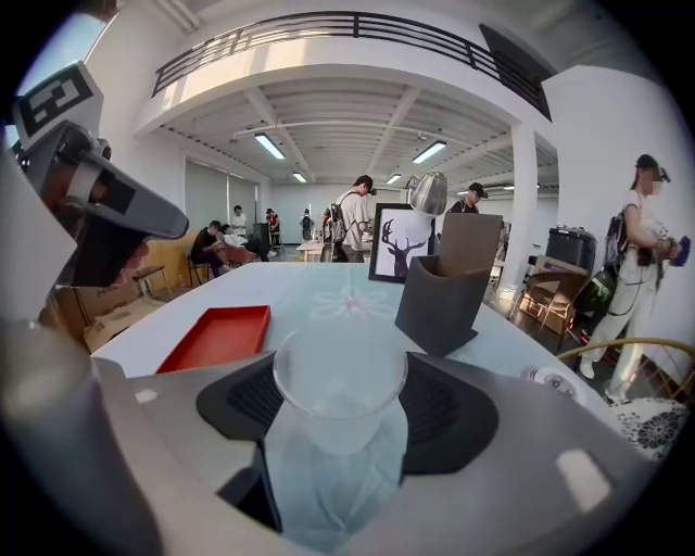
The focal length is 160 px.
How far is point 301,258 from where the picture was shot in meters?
3.36

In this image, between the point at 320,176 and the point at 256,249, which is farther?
the point at 320,176

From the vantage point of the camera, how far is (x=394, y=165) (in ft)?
12.70

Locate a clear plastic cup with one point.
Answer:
(339, 374)

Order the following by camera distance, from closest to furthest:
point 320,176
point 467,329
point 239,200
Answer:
point 467,329 < point 239,200 < point 320,176

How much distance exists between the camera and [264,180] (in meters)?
4.51

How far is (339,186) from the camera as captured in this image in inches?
182.53

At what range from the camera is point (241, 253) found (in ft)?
10.10

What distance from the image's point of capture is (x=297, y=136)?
260.6 cm

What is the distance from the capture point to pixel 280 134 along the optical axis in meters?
2.32

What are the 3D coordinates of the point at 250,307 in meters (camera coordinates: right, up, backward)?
(-0.145, -0.052, -0.225)

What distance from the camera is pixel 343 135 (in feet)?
8.59

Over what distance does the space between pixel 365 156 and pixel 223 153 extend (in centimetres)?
347.5

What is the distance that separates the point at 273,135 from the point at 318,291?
3.68 m

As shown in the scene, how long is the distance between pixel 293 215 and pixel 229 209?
183.9 centimetres

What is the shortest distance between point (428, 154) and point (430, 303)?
11.634 ft

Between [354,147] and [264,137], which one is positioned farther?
[354,147]

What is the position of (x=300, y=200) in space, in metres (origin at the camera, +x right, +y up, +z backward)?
(-1.394, 2.231, -4.672)

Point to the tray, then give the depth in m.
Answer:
[214, 337], 0.174 m
